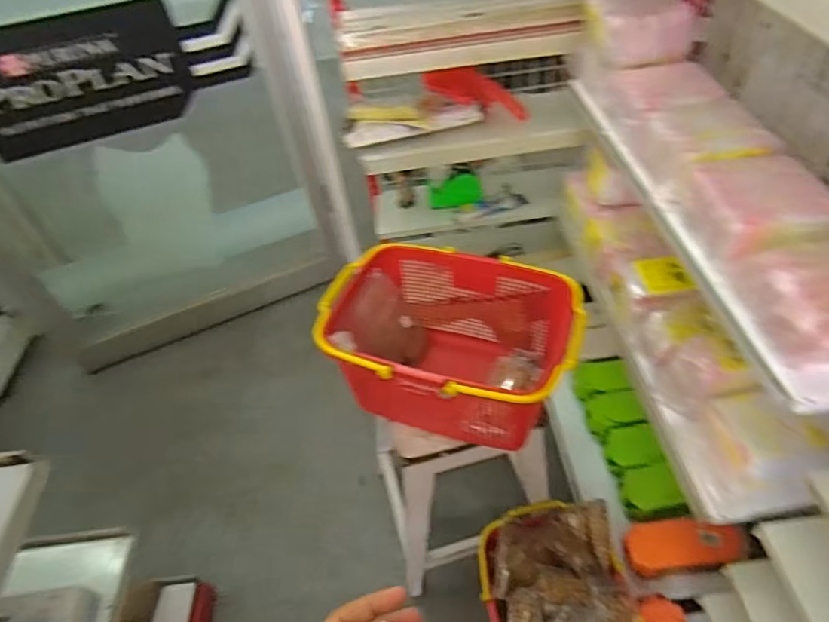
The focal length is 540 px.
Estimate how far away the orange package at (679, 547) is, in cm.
121.1
